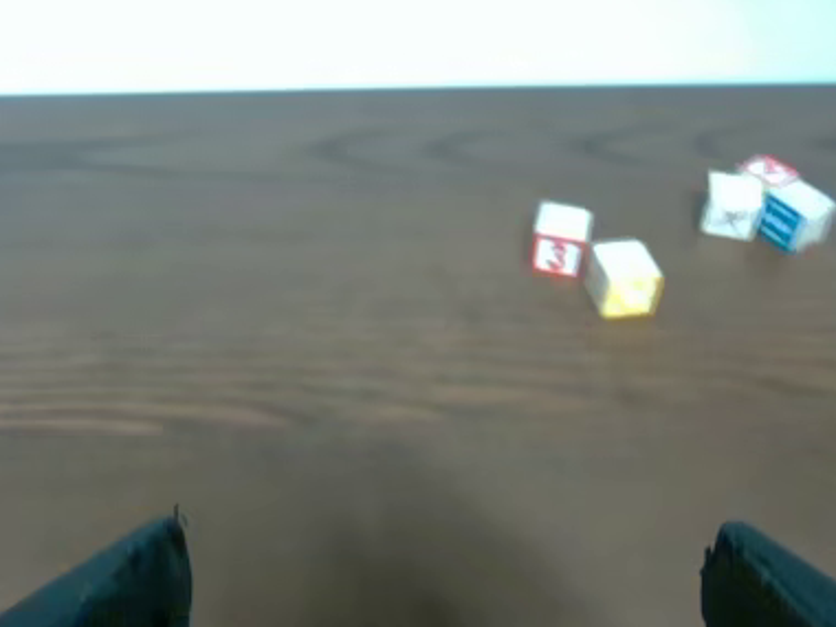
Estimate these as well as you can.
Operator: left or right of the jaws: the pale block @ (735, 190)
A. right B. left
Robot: A
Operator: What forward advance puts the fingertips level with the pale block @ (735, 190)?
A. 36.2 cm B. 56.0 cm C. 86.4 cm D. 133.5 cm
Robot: A
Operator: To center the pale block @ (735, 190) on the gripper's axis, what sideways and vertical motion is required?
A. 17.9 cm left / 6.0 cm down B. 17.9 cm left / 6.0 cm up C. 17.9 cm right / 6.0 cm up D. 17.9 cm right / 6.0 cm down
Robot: D
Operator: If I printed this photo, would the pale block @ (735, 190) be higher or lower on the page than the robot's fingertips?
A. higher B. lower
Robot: A
